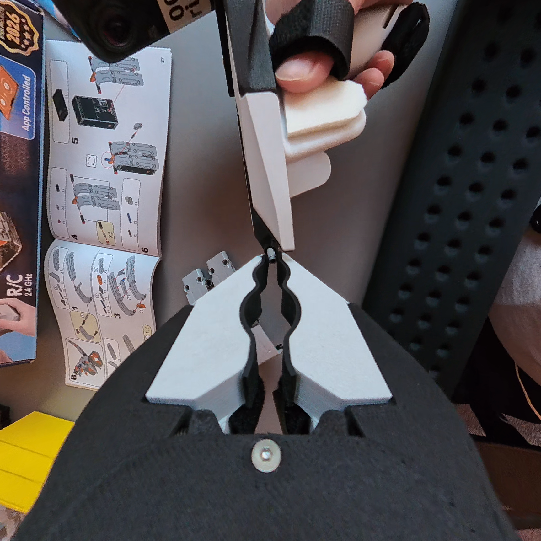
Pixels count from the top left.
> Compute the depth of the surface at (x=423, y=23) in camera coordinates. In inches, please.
5.4 inches
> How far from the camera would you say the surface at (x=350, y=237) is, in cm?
23.2 centimetres
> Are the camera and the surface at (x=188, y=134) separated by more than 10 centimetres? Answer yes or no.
yes
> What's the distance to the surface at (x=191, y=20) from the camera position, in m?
0.165 metres
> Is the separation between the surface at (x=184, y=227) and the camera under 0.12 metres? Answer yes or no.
no
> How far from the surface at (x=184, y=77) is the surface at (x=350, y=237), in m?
0.205 metres
